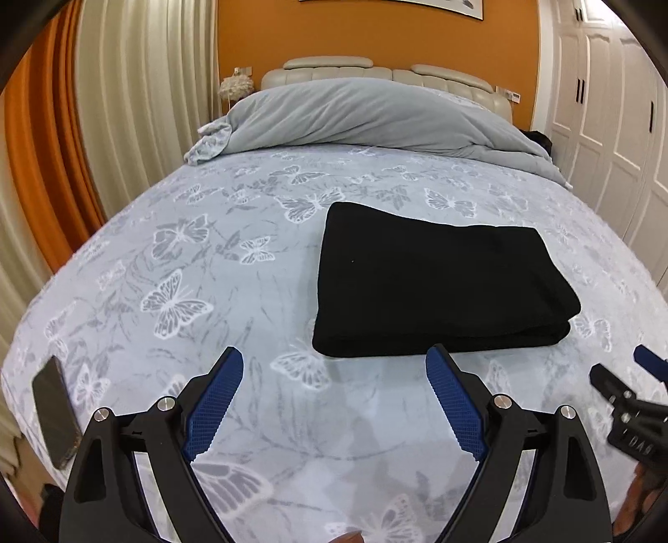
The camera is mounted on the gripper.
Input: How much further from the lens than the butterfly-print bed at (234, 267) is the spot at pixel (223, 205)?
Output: About 0.150 m
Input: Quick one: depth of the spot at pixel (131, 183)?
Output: About 1.072 m
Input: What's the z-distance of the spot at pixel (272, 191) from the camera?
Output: About 0.533 m
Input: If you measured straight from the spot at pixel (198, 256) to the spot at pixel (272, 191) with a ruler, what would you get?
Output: About 0.247 m
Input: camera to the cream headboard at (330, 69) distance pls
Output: About 1.346 m
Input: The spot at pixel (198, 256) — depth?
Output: About 0.357 m
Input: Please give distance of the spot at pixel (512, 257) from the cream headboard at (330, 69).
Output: About 1.798 m
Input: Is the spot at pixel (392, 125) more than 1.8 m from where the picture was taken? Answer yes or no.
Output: No
